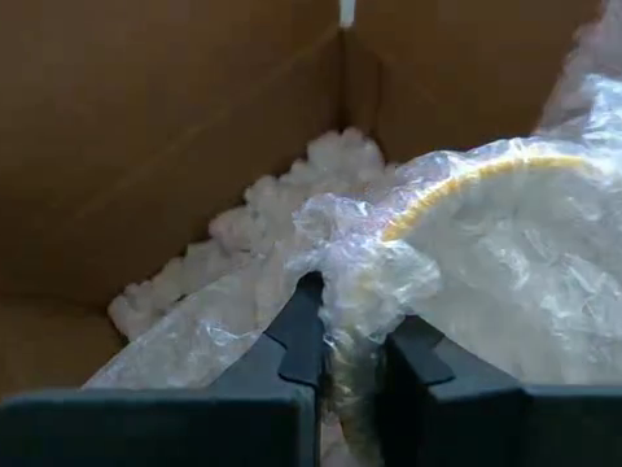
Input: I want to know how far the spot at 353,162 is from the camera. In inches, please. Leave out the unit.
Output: 13.3
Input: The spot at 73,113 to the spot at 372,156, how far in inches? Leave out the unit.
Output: 8.4
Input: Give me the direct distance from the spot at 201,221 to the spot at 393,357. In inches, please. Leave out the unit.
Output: 10.9
